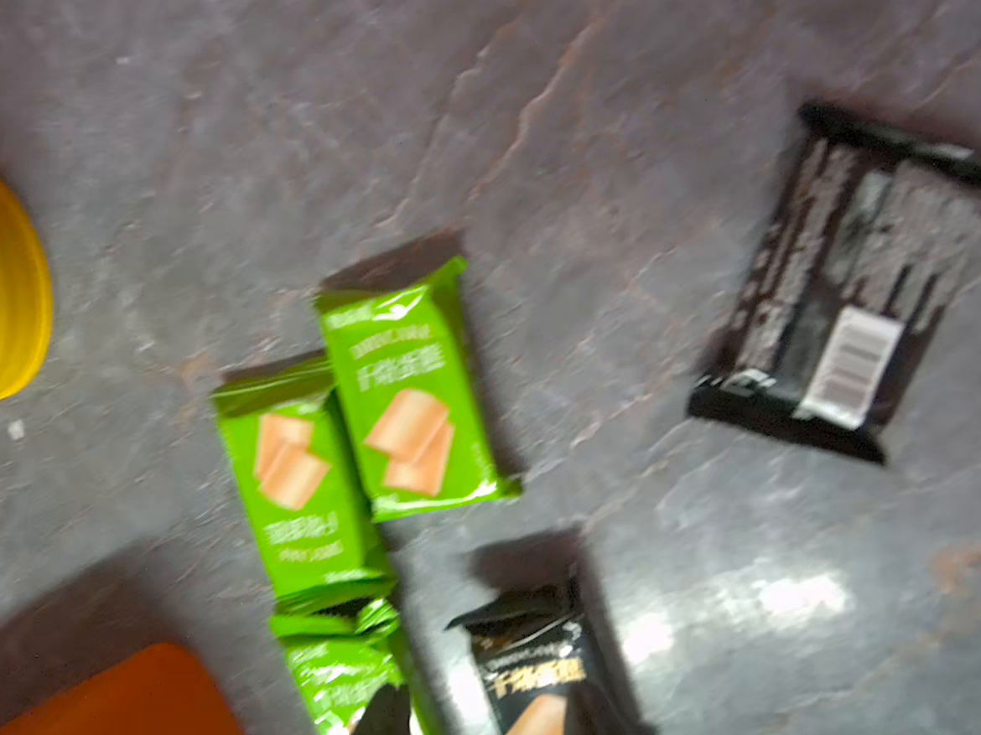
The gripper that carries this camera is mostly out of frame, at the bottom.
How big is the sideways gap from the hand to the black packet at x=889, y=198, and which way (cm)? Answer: right: 9.9 centimeters
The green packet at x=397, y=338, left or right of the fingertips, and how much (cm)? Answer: left: 2.7 centimeters
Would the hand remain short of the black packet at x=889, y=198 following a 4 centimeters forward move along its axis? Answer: yes
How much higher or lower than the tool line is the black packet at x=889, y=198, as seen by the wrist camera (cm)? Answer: up: 6.7 centimeters
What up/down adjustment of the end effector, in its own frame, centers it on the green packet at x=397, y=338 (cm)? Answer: up: 2.5 centimeters
